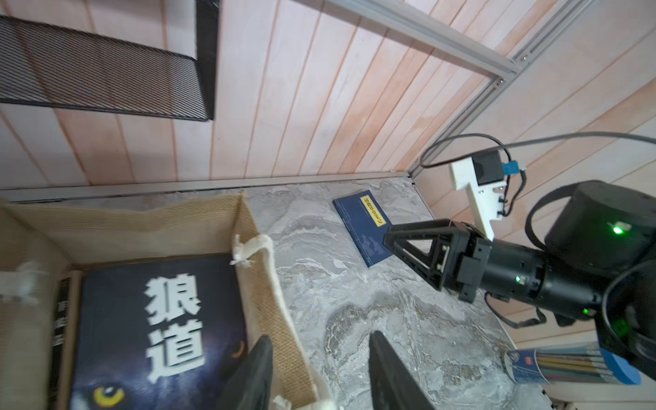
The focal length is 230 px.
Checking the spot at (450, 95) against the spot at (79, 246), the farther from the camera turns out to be the spot at (450, 95).
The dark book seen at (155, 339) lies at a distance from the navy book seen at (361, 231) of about 0.44 m.
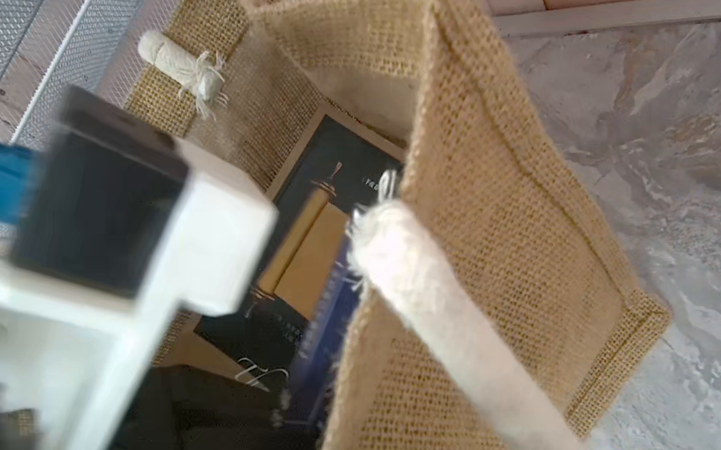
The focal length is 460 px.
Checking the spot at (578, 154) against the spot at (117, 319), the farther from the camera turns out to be the spot at (578, 154).
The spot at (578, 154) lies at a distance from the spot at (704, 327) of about 0.13 m.
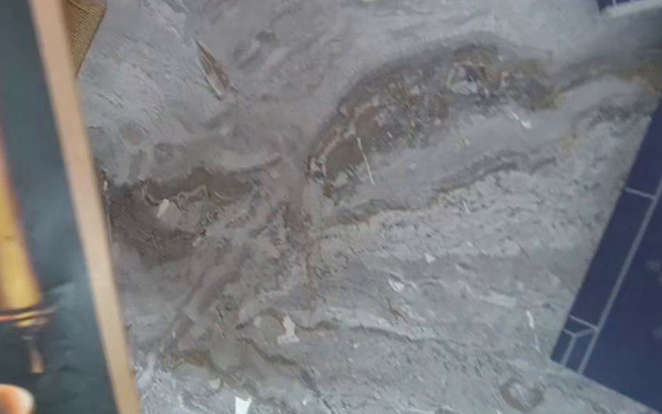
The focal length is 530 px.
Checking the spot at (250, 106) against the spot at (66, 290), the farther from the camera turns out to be the spot at (250, 106).
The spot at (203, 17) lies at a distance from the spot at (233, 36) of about 0.04 m.
